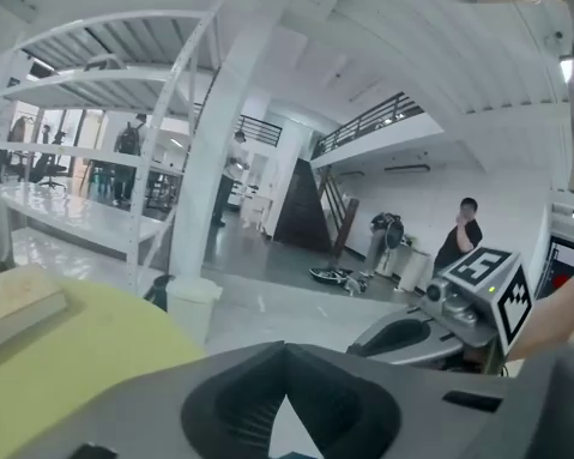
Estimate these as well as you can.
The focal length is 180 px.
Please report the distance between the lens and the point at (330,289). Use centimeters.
Approximately 185.2 cm.

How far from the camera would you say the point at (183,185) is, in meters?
Looks like 1.146 m.

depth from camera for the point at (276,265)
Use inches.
83.0 in, roughly.

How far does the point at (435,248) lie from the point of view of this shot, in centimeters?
That's 276.2 cm.

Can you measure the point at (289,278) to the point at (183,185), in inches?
roughly 51.4 in

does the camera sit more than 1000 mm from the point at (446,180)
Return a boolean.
true

